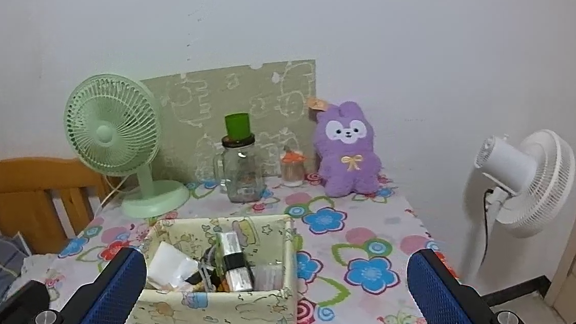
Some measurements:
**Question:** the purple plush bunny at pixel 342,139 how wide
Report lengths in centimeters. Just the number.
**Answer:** 11.9

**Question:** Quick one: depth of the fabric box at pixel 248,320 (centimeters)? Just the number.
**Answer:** 29.6

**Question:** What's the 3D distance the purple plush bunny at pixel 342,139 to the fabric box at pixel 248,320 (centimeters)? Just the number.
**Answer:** 45.9

